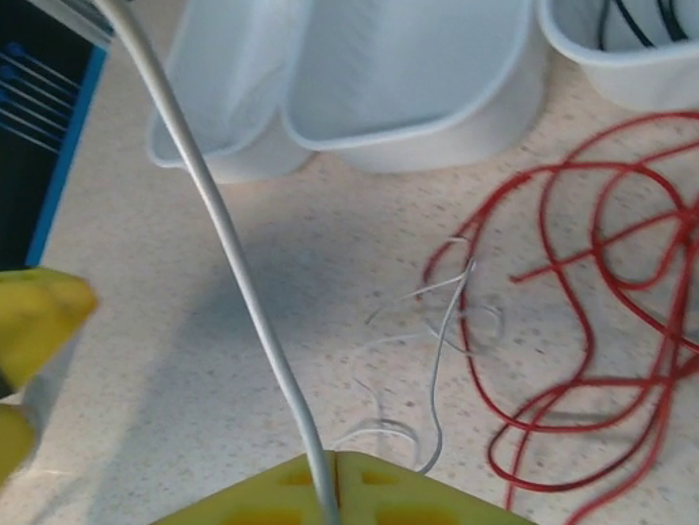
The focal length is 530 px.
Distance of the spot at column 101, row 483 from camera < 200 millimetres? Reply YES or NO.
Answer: NO
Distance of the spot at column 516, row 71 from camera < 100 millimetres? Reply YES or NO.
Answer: NO
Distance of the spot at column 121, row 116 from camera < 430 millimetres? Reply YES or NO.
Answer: NO
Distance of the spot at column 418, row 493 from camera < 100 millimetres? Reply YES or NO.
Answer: YES
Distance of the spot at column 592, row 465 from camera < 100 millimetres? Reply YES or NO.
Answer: NO
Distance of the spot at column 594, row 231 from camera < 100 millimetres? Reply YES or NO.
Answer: NO
